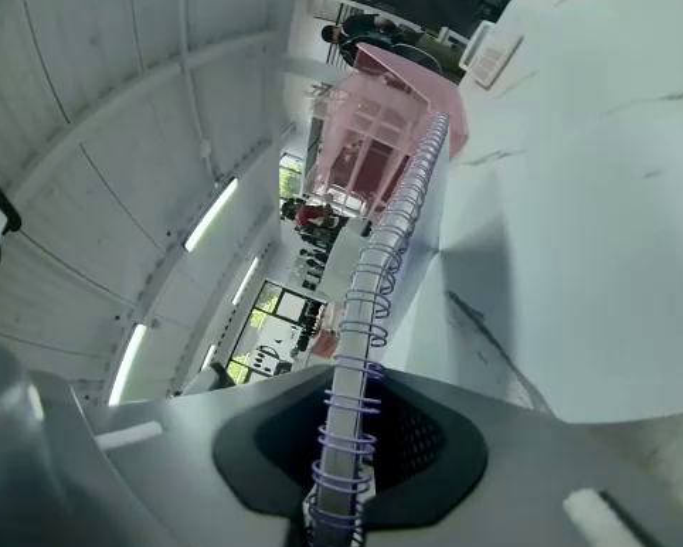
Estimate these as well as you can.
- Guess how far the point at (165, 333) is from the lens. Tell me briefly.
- Roughly 9.3 feet.
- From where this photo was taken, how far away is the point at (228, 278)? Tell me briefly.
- The depth is 14.0 feet.
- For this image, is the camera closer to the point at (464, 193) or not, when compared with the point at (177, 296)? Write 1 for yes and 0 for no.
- 1
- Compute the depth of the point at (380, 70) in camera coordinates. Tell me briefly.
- Estimated at 1.3 feet.
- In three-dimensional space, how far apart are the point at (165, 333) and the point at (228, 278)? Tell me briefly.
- Estimated: 5.6 feet.
